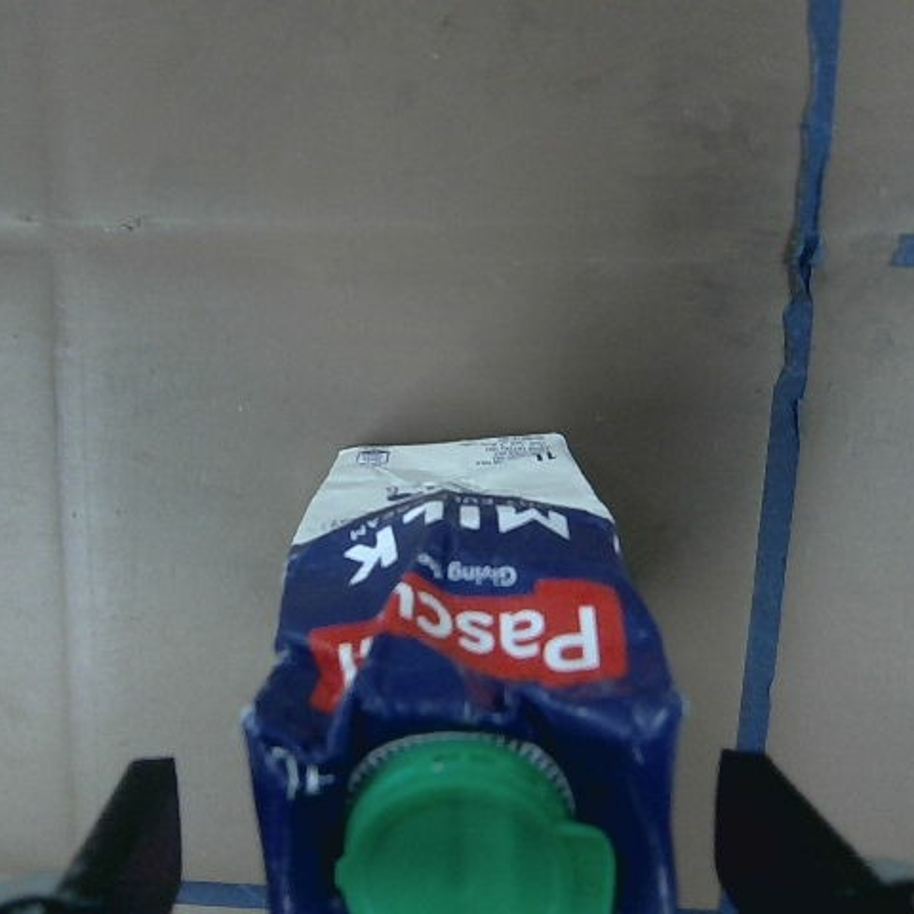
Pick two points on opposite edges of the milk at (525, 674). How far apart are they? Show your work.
Actual size: about 5.9 cm
Opposite edges: (269, 674), (671, 674)
Size in pixels = 671 - 269 = 402 px
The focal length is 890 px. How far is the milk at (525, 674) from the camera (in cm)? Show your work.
Depth = focal length * actual size / size in pixels = 890 * 5.9 / 402 = 13.1 cm
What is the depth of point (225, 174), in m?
0.283
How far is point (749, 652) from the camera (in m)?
0.298
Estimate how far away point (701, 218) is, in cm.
27.5
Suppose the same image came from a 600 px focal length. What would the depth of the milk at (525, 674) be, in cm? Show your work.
Depth = focal length * actual size / size in pixels = 600 * 5.9 / 402 = 8.8 cm
